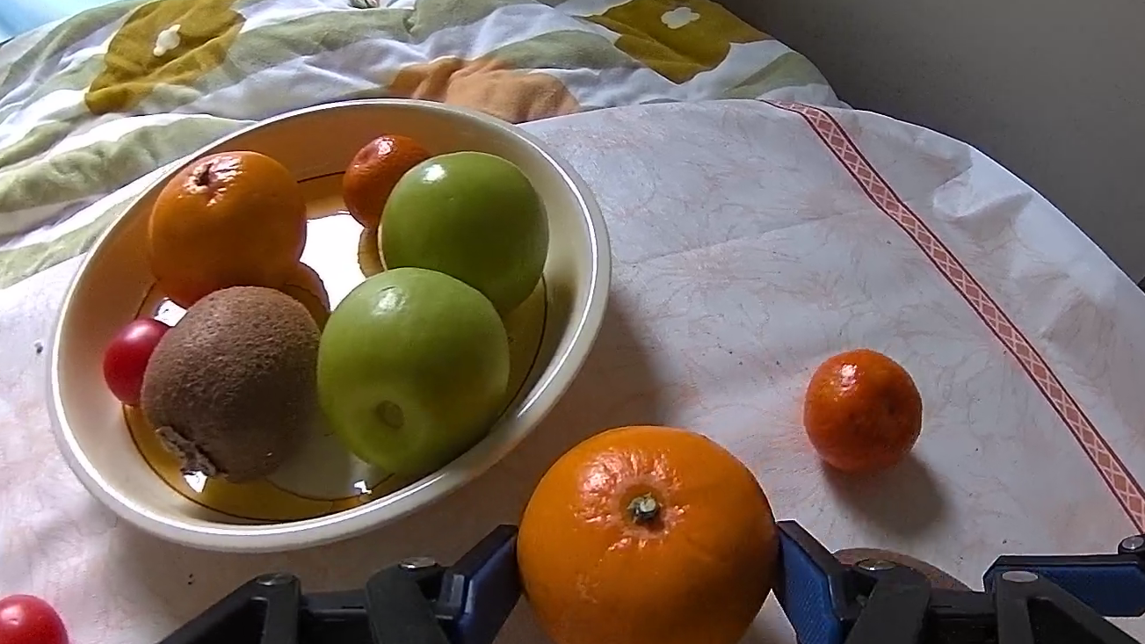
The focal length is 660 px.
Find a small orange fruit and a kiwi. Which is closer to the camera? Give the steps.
Small orange fruit: at (646, 542), depth: about 12.3 cm
Kiwi: at (230, 379), depth: about 14.6 cm
Comparison: 12.3 < 14.6
Closer: small orange fruit
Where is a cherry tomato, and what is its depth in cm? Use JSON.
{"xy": [128, 352], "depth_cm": 16.2}
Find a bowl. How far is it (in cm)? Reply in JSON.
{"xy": [323, 495], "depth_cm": 17.3}
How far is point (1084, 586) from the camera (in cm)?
14.5
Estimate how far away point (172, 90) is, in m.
0.572
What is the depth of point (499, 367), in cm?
16.7
